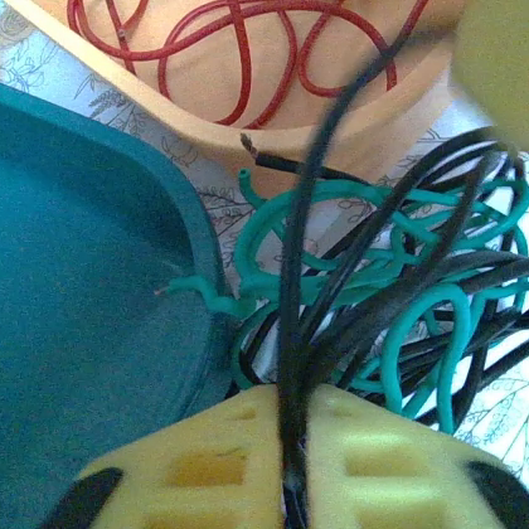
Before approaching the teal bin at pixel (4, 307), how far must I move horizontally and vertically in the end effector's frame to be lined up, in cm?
Go 11.0 centimeters to the left and 3.5 centimeters down.

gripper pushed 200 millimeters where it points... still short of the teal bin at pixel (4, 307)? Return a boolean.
False

